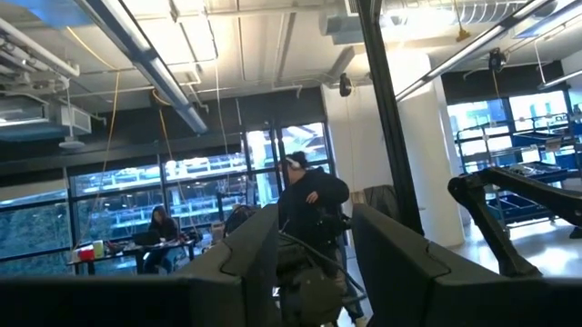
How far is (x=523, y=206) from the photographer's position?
3.71m

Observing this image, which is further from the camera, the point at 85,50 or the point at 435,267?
the point at 85,50

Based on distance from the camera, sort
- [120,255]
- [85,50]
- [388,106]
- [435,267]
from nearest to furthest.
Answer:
[435,267] < [388,106] < [85,50] < [120,255]

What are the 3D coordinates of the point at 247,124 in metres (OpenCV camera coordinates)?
(-0.693, -0.636, 4.534)

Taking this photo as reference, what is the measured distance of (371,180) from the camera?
4230mm

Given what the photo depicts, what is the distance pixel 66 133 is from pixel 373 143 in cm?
426.5

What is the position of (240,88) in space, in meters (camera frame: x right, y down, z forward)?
(-0.791, -1.175, 4.448)

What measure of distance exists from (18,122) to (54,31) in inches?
56.59

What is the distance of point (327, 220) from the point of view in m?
2.02

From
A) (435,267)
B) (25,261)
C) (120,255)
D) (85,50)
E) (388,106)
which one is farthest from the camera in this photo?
(25,261)

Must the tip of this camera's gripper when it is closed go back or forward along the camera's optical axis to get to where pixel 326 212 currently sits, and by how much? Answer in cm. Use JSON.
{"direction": "forward", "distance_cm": 191.3}

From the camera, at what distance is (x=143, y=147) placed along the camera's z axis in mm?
4341

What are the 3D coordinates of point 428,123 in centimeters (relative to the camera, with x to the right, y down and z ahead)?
(182.7, -58.1, 394.4)

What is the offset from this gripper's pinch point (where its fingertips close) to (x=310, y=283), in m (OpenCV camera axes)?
(0.016, 0.152, 0.318)

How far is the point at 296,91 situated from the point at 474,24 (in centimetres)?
250.2

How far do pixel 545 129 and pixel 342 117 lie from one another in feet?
10.17

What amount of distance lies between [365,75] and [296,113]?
1.19 m

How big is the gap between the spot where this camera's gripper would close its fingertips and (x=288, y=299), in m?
0.39

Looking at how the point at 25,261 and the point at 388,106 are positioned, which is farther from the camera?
the point at 25,261

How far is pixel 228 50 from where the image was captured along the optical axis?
345.5 cm

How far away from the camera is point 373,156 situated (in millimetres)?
4304

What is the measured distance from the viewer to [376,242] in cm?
8.3

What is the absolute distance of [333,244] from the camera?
2040mm

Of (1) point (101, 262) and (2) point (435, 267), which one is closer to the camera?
(2) point (435, 267)

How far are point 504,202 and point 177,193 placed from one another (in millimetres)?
4424

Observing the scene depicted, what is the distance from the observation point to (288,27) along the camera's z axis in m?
3.25

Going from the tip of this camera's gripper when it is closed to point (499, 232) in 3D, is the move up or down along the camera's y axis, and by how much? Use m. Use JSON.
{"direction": "down", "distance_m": 0.148}
